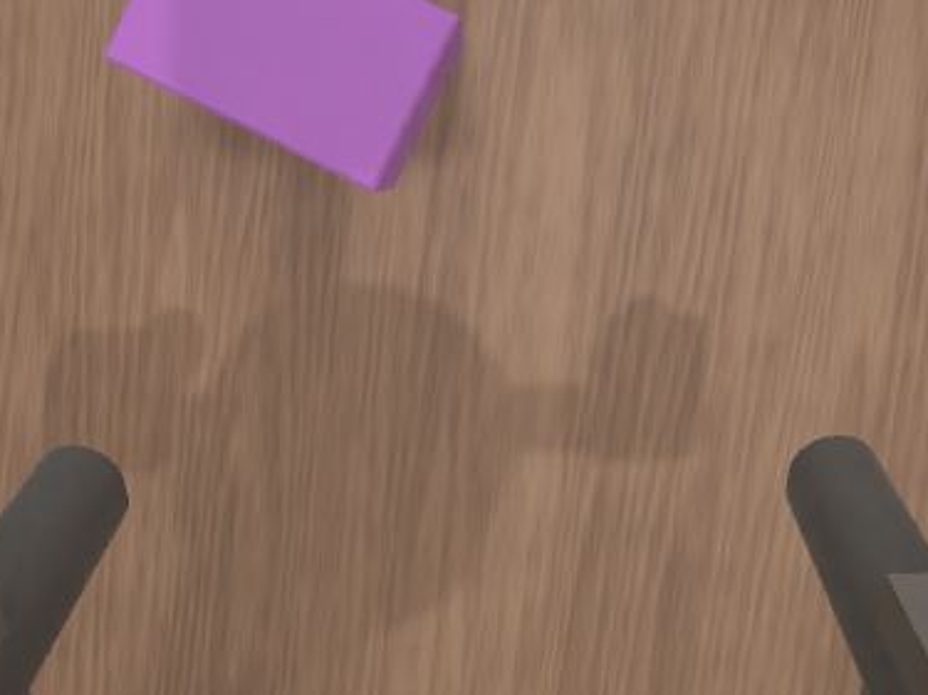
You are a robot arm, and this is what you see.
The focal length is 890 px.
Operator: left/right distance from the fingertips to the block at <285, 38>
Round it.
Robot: Roughly 4 cm to the left for the block at <285, 38>.
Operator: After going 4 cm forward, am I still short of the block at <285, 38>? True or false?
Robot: True.
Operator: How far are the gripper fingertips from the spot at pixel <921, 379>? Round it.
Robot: Looks like 16 cm.
